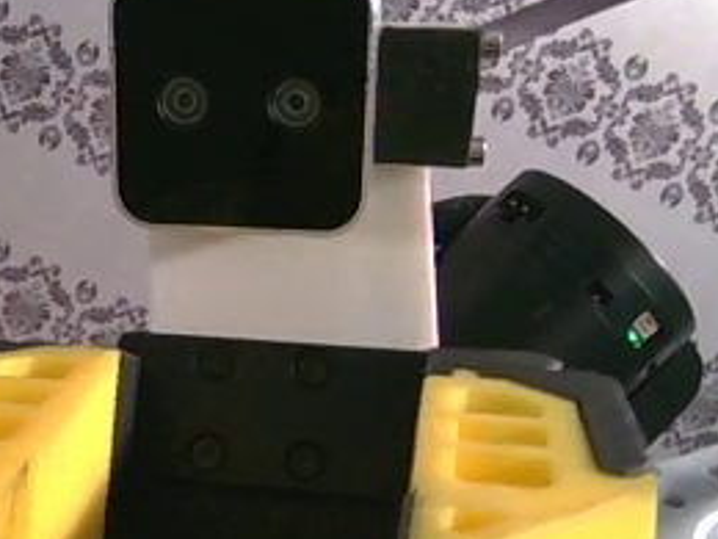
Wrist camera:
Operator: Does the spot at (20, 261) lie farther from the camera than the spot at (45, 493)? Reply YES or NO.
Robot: YES.
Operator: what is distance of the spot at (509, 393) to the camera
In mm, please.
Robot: 152
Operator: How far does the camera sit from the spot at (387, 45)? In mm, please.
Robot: 175
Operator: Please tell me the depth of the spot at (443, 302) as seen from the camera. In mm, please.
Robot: 262
